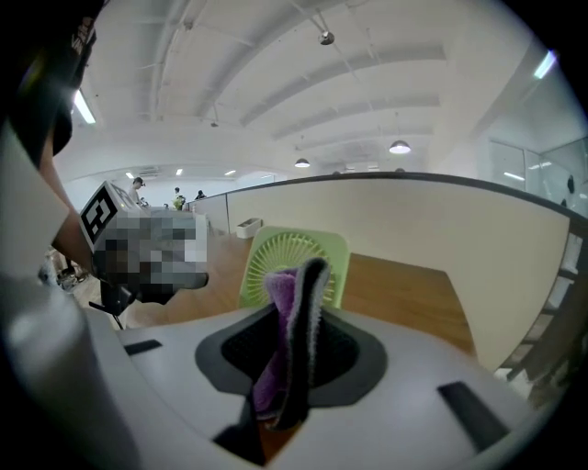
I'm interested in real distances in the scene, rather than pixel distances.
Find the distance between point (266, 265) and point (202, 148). 504.4cm
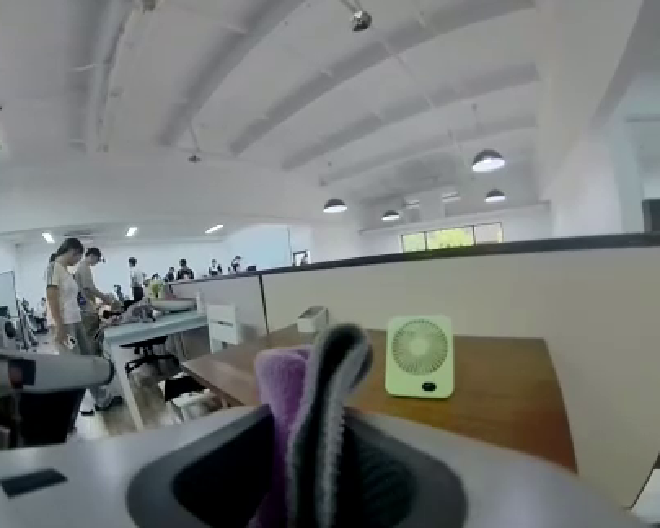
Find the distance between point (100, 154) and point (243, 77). 288.4cm
